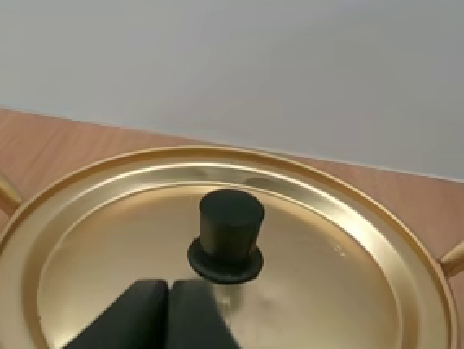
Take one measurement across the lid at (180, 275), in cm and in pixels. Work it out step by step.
Physical span ~ 16.4 cm
Endpoints: (2, 238), (455, 332)
Span in pixels = sqrt((455 - 2)**2 + (332 - 238)**2) = 463 px
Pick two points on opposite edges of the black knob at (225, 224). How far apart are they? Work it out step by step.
Physical span ~ 3.3 cm
Endpoints: (224, 283), (227, 190)
Span in pixels = sqrt((227 - 224)**2 + (283 - 190)**2) = 93 px
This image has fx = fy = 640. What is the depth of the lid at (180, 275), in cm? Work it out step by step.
Distance = focal length * physical span / span in pixels = 640 * 16.4 / 463 = 22.7 cm
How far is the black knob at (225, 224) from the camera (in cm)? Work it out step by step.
Distance = focal length * physical span / span in pixels = 640 * 3.3 / 93 = 22.7 cm
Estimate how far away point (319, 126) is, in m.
0.436
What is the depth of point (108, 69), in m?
0.429
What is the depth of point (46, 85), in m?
0.440
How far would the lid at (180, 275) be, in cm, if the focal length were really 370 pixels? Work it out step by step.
Distance = focal length * physical span / span in pixels = 370 * 16.4 / 463 = 13.1 cm
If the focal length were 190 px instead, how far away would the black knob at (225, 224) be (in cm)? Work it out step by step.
Distance = focal length * physical span / span in pixels = 190 * 3.3 / 93 = 6.7 cm
